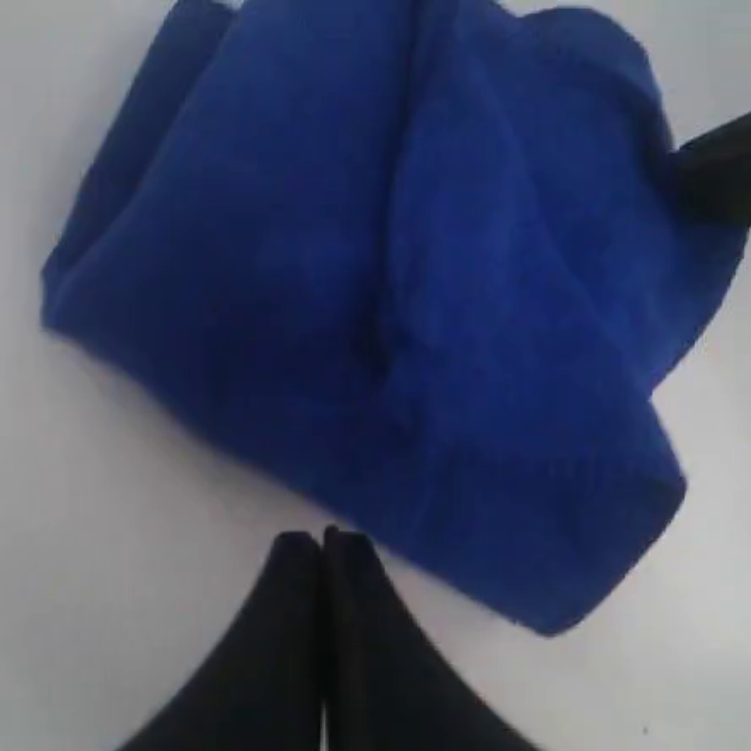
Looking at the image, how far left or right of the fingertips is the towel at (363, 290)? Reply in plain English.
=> The left-right offset of the towel at (363, 290) with respect to the end effector is 1.4 centimeters right.
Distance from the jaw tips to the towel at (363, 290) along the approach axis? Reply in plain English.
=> Moving straight along its axis, the tool tip reaches the level of the towel at (363, 290) after 12.9 centimeters.
